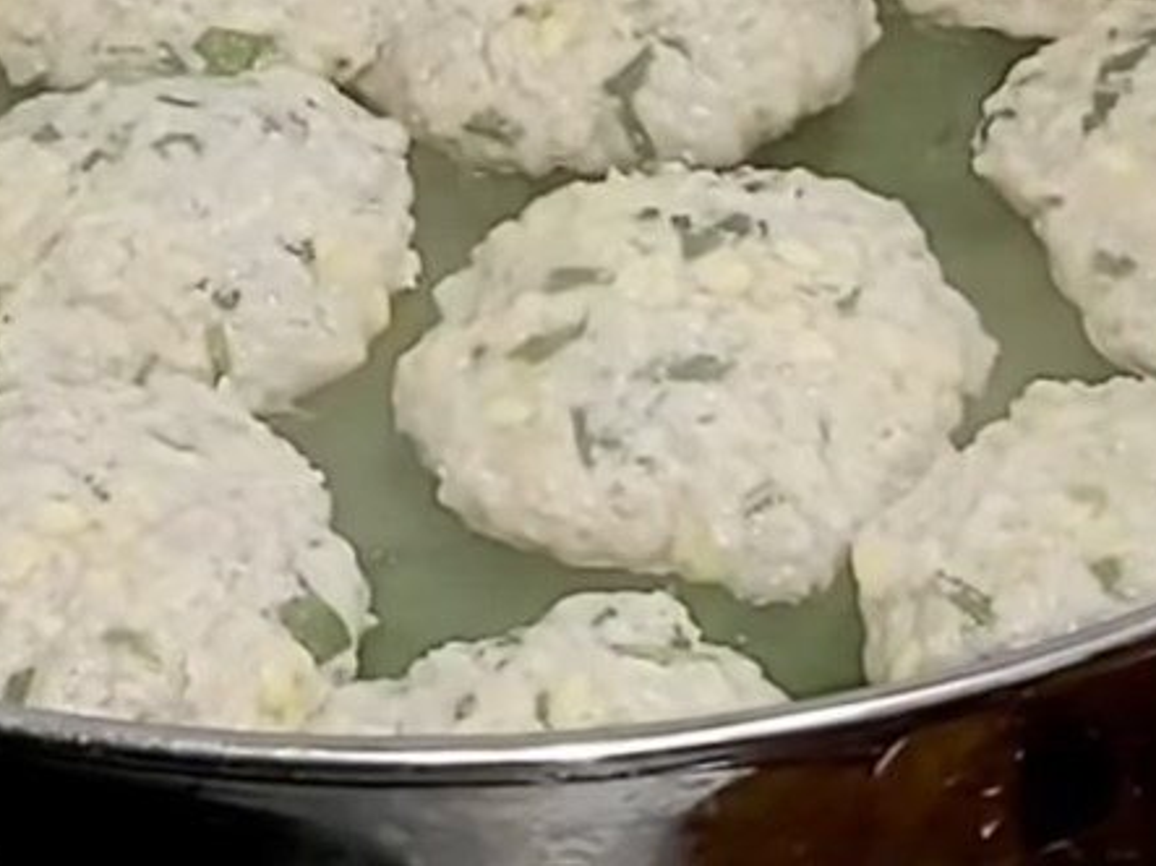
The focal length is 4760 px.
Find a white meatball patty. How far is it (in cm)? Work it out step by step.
Location: (692, 376)
Opposite edges: (395, 408), (990, 345)
Span in the image = sqrt((990 - 395)**2 + (408 - 345)**2) = 598 px
True span ~ 7.6 cm
Distance from the camera = focal length * true span / span in the image = 4760 * 7.6 / 598 = 60.5 cm
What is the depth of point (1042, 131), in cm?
64.1
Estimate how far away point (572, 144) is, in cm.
65.0
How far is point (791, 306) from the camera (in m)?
0.606
